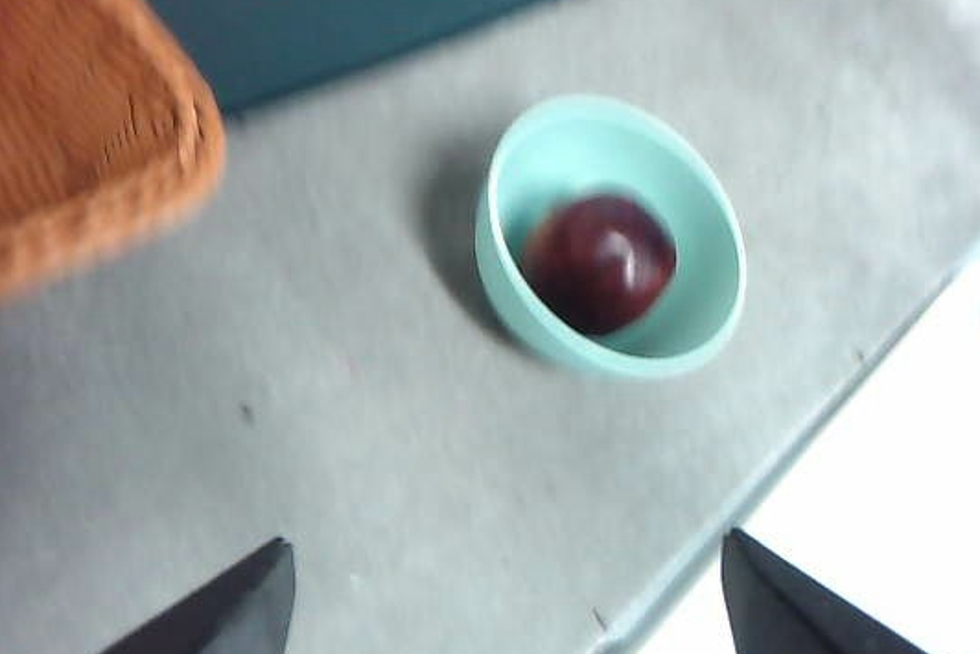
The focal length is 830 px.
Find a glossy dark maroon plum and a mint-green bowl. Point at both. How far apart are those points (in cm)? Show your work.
Glossy dark maroon plum: at (601, 258), depth ≈ 33.4 cm
Mint-green bowl: at (577, 144), depth ≈ 37.2 cm
Gap in the image plane ≈ 5.6 cm
Depth gap = 37.2 − 33.4 = 3.8 cm
Total distance = √(gap in the image plane² + depth gap²) = √(5.6² + 3.8²) = 6.8 cm
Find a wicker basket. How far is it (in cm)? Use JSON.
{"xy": [69, 129], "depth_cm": 28.8}
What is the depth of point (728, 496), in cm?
38.2
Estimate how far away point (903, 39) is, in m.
0.580
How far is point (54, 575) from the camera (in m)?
0.258
